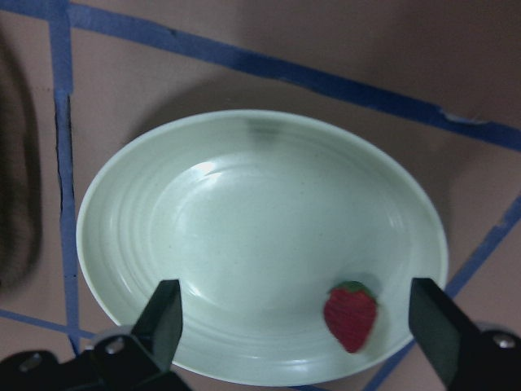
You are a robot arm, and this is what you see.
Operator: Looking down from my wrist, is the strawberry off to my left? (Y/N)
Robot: N.
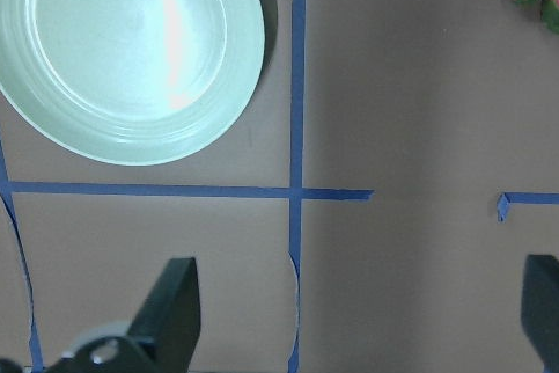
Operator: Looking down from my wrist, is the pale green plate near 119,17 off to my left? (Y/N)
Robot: Y.
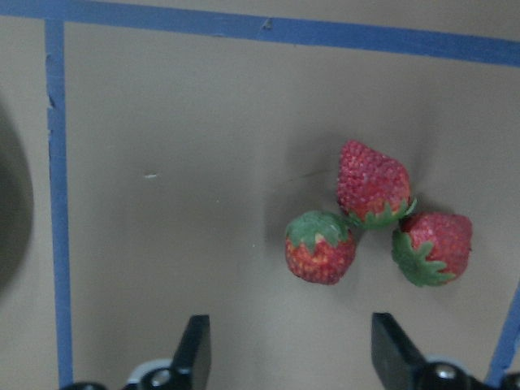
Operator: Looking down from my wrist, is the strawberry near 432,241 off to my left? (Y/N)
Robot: N.
